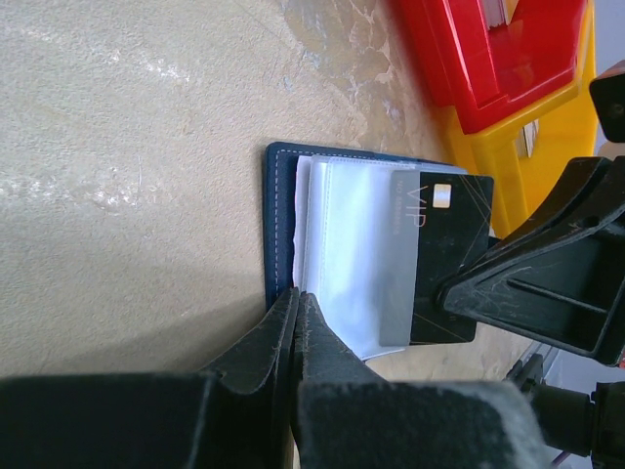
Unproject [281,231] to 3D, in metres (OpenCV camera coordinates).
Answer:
(-0.014, -0.003, 0.145)

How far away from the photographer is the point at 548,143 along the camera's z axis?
0.355 meters

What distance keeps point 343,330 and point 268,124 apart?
92 millimetres

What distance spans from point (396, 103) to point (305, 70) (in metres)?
0.080

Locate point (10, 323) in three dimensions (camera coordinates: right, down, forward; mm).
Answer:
(-71, 20, 86)

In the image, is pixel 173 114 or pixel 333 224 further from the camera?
pixel 333 224

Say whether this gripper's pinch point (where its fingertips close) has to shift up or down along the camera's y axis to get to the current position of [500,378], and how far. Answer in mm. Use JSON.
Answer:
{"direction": "down", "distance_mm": 124}

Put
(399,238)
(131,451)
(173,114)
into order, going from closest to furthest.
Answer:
(131,451), (173,114), (399,238)

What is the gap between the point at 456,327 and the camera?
192mm

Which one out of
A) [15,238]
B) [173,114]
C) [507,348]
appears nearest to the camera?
[15,238]

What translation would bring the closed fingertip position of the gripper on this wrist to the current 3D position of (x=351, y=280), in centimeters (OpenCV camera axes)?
(2.2, -0.6, 1.8)

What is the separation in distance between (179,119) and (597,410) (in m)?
0.466

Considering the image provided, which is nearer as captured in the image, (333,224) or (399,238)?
(333,224)

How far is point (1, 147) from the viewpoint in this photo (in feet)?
0.278

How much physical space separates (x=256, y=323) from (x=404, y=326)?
0.079m

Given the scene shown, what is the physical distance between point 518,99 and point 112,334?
9.39 inches

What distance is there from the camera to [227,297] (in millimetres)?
132

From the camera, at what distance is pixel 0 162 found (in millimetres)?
85

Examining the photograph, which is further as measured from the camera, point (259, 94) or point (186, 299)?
point (259, 94)

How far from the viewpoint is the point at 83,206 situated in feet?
0.319

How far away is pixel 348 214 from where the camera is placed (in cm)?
15.9

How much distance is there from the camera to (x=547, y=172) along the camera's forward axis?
0.331m

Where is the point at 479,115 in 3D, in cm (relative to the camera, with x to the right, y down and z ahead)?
(9.6, -7.3, 22.6)

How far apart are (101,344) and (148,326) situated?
0.53 inches

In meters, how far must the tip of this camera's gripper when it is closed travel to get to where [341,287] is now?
0.023

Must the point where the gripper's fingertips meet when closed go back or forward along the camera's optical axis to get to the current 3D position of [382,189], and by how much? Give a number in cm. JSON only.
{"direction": "forward", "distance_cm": 2.1}

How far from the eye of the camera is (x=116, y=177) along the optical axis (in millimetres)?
104
